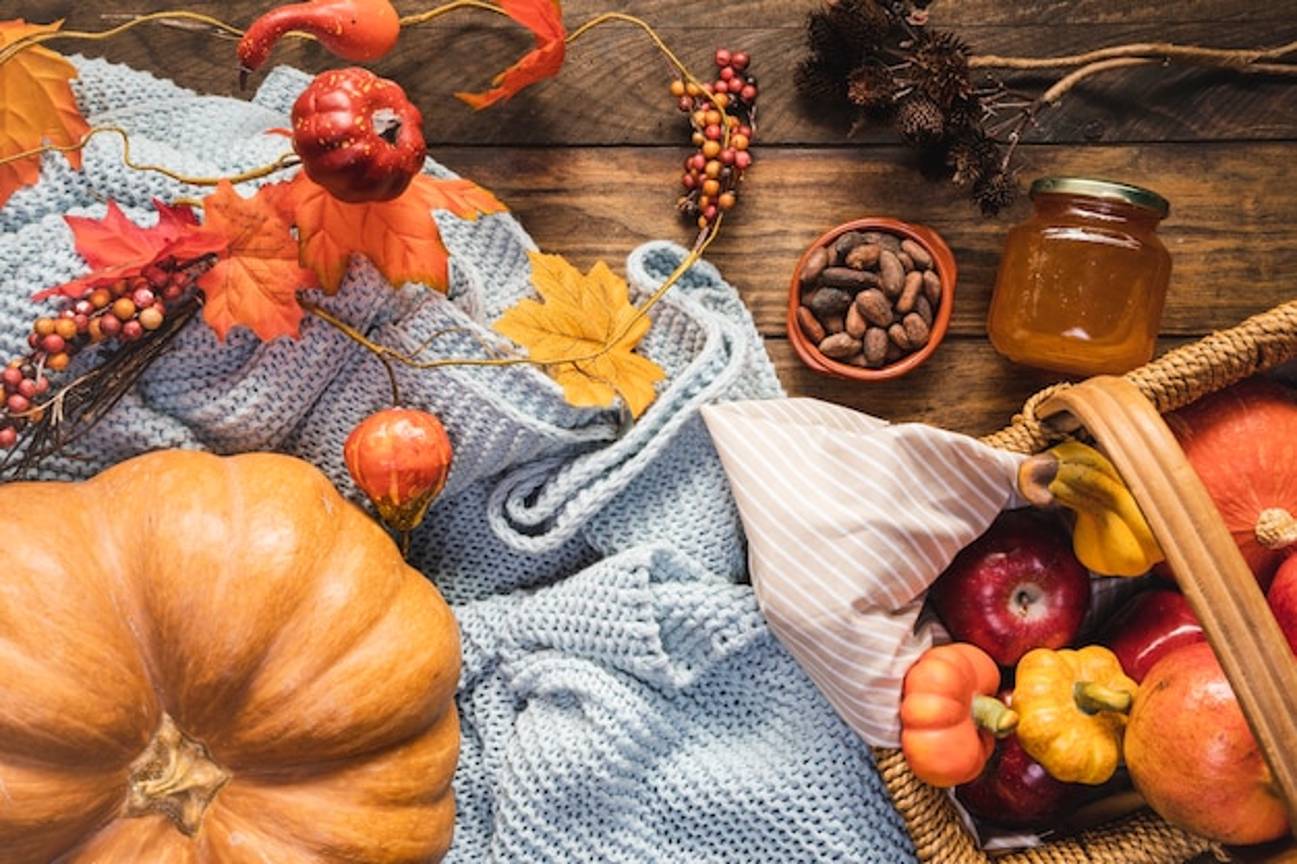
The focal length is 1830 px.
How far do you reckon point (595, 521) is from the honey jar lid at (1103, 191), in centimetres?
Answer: 28.9 cm
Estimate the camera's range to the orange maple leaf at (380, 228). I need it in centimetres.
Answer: 84.3 cm
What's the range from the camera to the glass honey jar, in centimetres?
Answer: 88.4 cm
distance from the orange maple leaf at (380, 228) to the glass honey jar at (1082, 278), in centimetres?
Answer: 33.7 cm
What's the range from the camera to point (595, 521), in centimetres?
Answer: 89.9 cm
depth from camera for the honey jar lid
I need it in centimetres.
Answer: 85.5 cm
